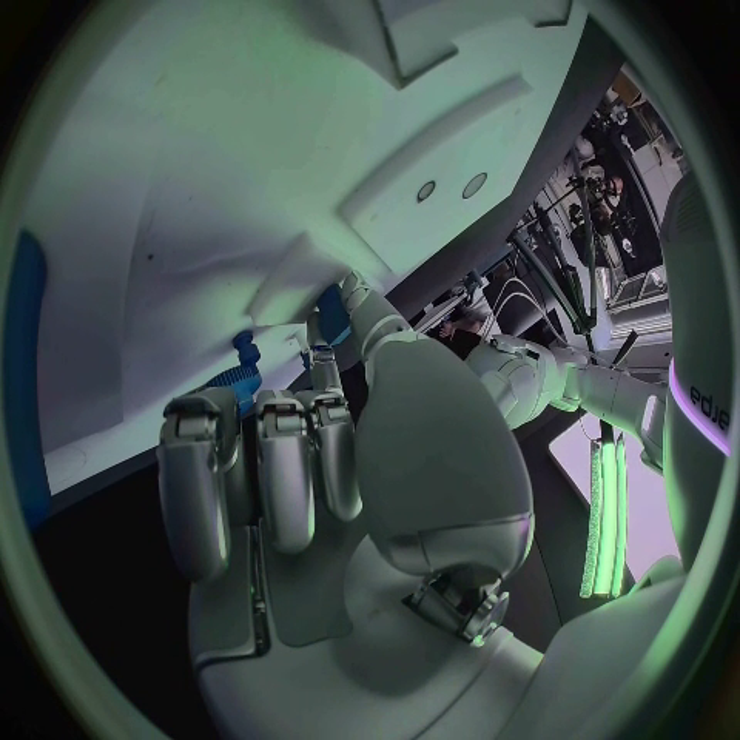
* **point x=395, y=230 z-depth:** 11.4 cm
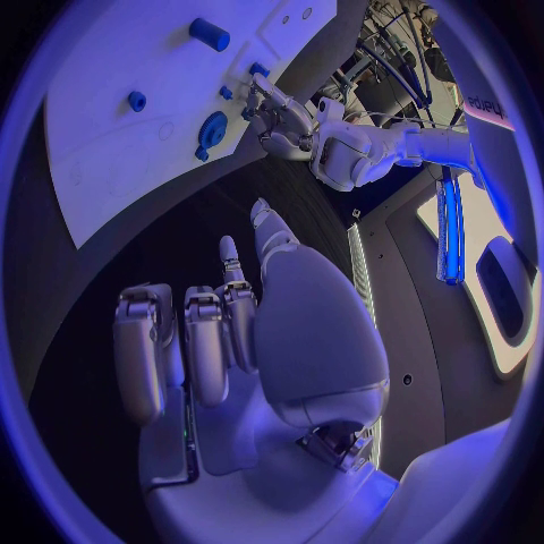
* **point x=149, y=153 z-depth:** 13.9 cm
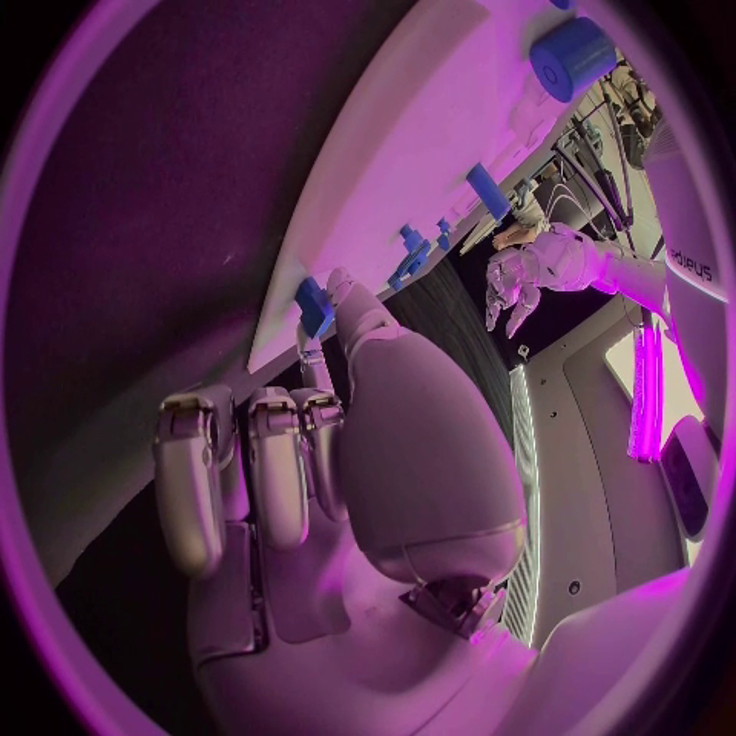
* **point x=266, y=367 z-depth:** 20.6 cm
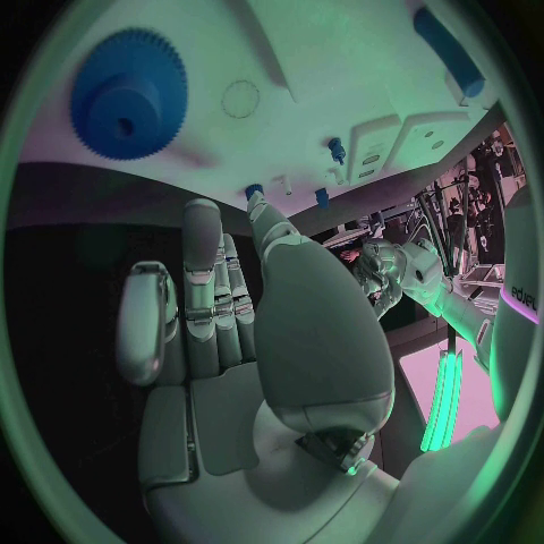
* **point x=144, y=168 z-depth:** 8.3 cm
